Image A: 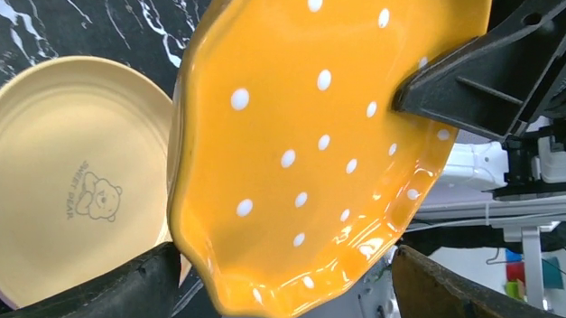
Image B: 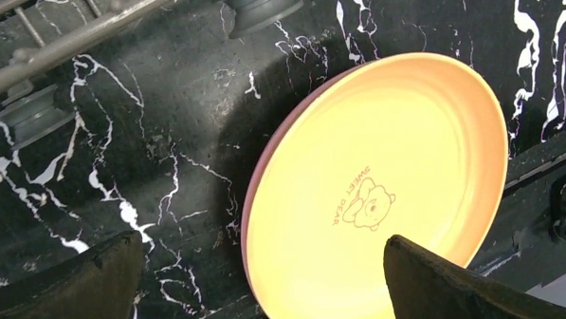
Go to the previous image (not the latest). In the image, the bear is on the left.
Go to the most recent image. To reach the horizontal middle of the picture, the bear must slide left.
